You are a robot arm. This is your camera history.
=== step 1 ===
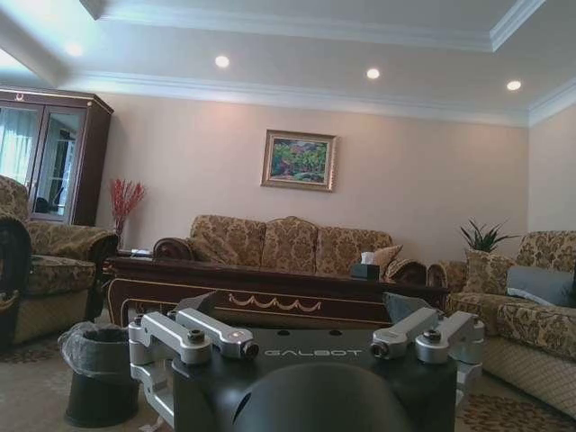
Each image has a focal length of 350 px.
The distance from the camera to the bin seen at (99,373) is 1.09 m.
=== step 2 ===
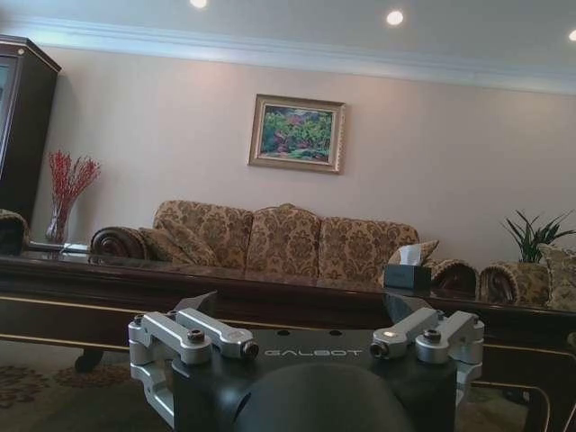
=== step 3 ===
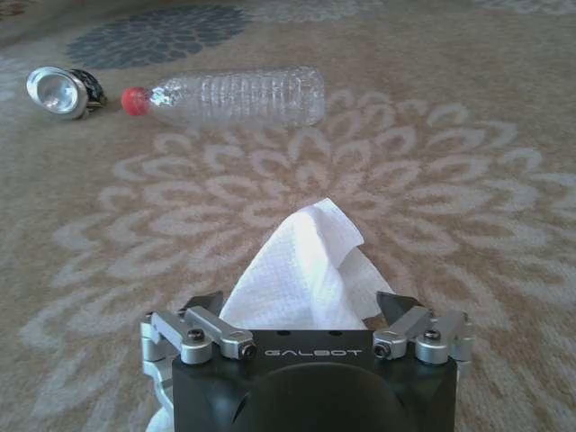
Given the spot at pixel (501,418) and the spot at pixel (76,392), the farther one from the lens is the spot at pixel (76,392).
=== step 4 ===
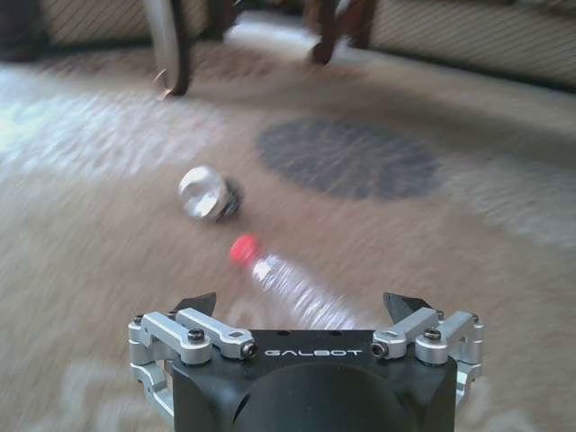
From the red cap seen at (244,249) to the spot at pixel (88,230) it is 0.21 m.
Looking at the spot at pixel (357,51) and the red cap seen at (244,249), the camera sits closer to the red cap seen at (244,249).
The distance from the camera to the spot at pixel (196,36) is 1.47 m.
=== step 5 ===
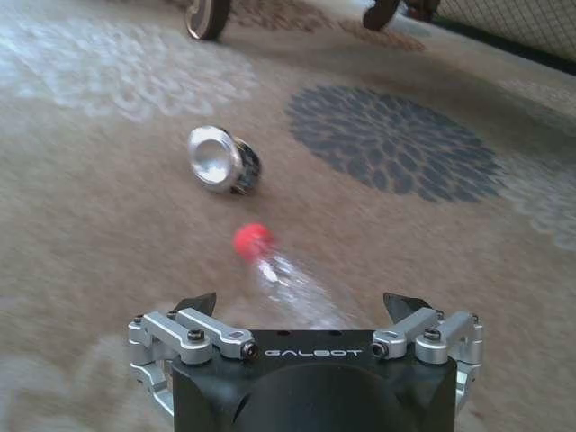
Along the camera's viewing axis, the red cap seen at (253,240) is 0.29 m out.
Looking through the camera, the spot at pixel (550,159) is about 0.63 m away.
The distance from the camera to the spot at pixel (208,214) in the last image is 0.36 m.
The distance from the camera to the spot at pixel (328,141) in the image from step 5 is 0.52 m.
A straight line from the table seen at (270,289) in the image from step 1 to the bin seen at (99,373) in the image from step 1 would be 0.82 m long.
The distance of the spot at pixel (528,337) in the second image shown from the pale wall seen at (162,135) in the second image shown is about 2.93 m.
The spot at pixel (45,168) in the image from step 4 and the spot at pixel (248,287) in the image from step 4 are 0.40 m apart.
